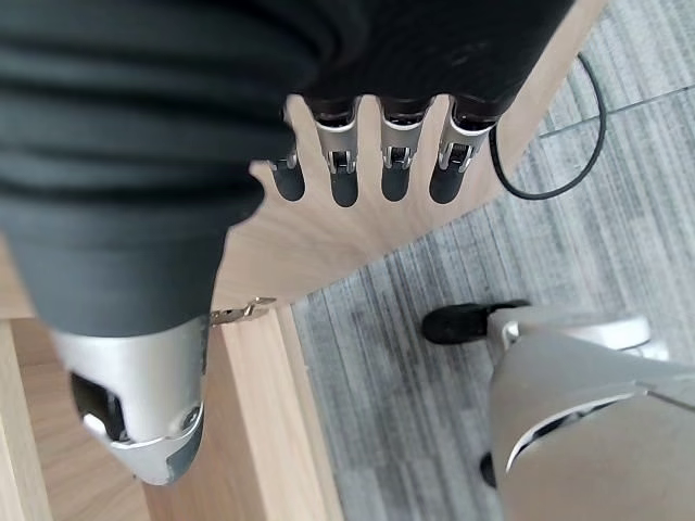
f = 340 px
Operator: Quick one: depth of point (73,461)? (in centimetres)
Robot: Looks like 53.3 cm.
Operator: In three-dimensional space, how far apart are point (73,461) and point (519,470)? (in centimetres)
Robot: Close to 63.4 cm.
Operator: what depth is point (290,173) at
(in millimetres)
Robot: Depth: 151 mm.
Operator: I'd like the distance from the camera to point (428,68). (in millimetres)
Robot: 70 mm from the camera.
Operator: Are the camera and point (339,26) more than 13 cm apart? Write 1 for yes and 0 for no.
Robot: 0
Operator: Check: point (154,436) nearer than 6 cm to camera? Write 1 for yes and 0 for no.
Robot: 0
